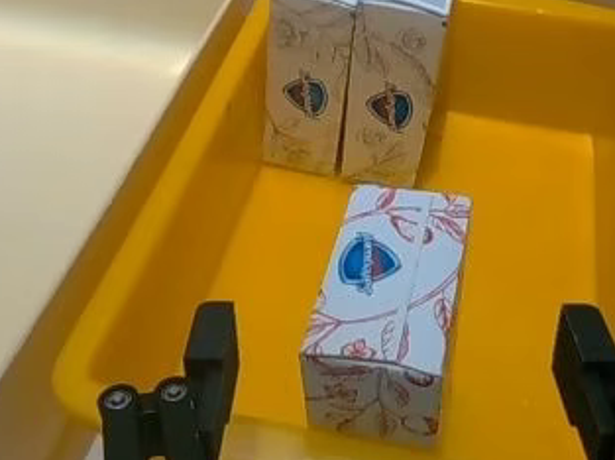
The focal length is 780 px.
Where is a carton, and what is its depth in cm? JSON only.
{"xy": [380, 325], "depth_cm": 18.9}
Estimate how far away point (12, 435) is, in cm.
22.0
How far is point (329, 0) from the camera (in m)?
0.297
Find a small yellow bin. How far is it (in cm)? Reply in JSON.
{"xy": [551, 122], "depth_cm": 39.0}
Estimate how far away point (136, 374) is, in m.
0.247
